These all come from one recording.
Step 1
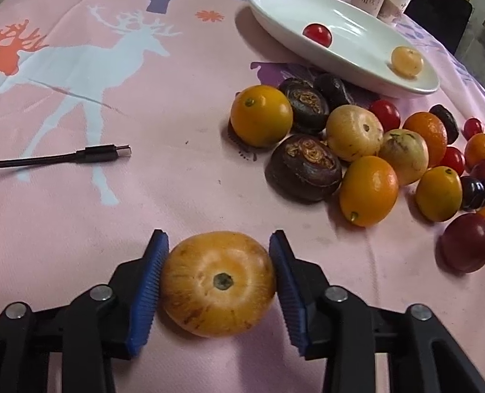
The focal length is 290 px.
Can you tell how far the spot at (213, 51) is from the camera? 238 millimeters
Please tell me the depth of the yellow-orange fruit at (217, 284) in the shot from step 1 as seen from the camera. 97 millimeters
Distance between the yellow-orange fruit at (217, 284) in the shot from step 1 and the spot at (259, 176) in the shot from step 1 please 84 millimeters
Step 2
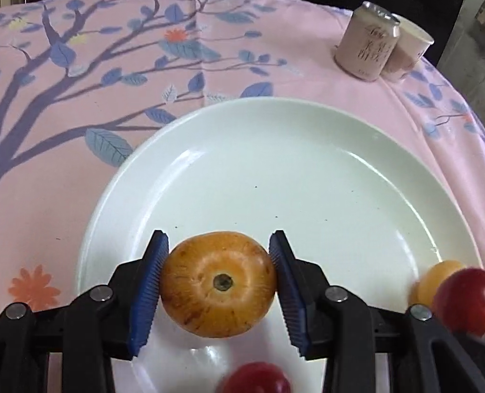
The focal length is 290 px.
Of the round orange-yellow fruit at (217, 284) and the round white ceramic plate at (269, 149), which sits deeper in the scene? the round white ceramic plate
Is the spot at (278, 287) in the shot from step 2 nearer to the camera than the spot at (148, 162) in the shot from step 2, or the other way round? the spot at (278, 287) in the shot from step 2
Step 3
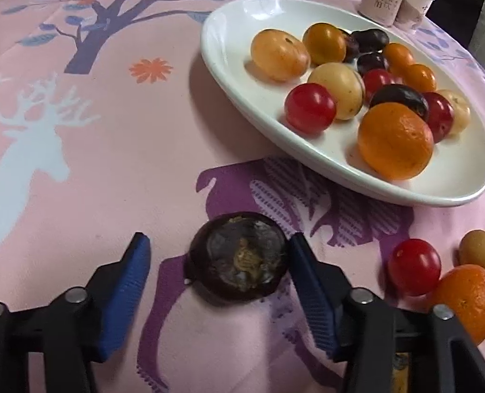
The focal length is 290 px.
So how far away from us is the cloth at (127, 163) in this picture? 149 millimeters
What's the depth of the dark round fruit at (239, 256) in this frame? 112 millimeters
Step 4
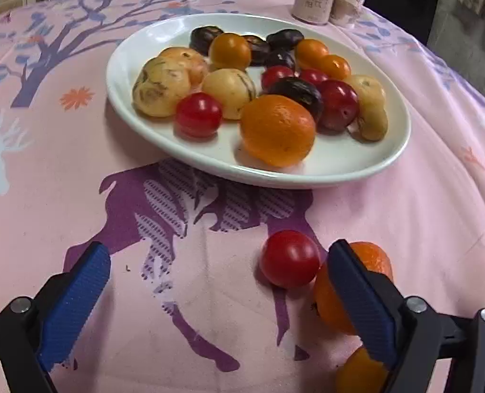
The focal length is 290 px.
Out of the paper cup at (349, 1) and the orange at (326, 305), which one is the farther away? the paper cup
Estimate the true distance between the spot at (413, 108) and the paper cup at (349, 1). 257 millimeters
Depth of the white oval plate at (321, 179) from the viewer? 148 millimeters
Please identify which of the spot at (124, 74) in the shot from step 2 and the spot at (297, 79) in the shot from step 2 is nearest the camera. the spot at (124, 74) in the shot from step 2
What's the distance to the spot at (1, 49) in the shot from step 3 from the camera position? 183 millimeters
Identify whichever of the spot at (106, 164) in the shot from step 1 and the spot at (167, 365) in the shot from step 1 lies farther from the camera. the spot at (106, 164) in the shot from step 1
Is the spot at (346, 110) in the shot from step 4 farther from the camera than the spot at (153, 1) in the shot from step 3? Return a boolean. false
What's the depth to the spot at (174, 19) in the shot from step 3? 249 millimeters
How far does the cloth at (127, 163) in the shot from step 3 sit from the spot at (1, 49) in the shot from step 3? 210 millimeters
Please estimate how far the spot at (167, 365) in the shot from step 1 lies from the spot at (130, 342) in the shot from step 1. 43 millimeters
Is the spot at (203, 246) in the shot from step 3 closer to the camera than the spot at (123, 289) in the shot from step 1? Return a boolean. false
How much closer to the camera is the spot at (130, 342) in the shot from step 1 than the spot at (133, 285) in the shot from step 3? 32 millimeters
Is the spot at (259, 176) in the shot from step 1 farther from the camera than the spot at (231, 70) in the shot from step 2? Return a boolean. false
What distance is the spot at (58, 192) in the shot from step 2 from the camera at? 156 millimeters
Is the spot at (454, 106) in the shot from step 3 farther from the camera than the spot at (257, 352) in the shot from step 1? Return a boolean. true
